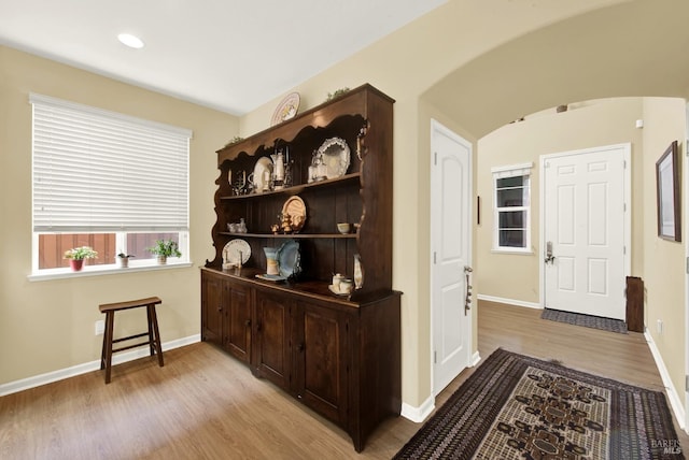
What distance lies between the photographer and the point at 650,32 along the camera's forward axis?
152cm

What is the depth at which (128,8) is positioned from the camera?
6.23 feet

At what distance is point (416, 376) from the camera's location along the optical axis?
1.99 meters

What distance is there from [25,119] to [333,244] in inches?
108

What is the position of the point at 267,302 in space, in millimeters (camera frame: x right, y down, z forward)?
(-627, 592, 2361)

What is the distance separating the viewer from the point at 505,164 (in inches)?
198

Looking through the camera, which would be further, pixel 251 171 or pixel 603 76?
pixel 251 171

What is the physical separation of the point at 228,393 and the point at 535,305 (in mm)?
4631

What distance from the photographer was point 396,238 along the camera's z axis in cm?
204

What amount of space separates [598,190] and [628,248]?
878 mm

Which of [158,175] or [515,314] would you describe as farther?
[515,314]

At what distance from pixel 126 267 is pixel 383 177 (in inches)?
107

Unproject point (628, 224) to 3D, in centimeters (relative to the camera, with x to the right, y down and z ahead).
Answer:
(385, -8, 393)

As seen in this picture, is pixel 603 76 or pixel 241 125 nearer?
pixel 603 76

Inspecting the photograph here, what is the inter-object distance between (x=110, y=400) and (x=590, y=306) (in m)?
5.75

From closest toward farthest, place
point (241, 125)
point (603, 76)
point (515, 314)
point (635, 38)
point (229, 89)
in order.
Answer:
point (635, 38)
point (603, 76)
point (229, 89)
point (241, 125)
point (515, 314)

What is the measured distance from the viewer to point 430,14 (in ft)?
6.32

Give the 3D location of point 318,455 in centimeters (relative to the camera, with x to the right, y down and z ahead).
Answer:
(-15, 132, 170)

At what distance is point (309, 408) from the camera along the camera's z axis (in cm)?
213

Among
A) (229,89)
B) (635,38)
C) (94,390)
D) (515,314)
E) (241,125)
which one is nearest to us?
(635,38)

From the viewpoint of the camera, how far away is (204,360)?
2904mm

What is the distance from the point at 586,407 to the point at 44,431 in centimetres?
371

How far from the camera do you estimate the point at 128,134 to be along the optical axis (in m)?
2.92
